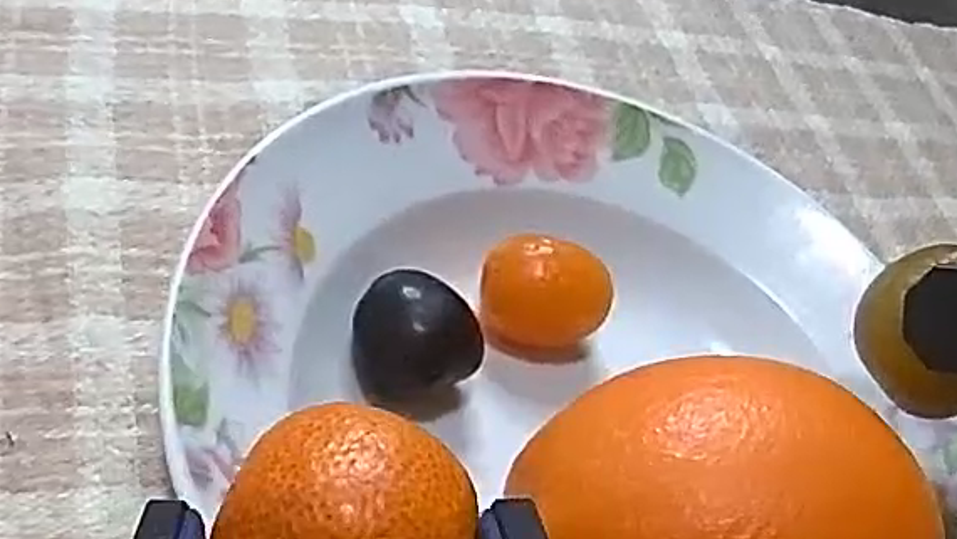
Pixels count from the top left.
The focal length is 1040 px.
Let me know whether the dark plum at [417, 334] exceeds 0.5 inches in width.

yes

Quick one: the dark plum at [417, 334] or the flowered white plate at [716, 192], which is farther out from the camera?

the flowered white plate

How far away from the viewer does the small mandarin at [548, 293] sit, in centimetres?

approx. 21.3 centimetres

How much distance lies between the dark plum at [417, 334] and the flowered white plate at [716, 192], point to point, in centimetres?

approx. 9.6 centimetres

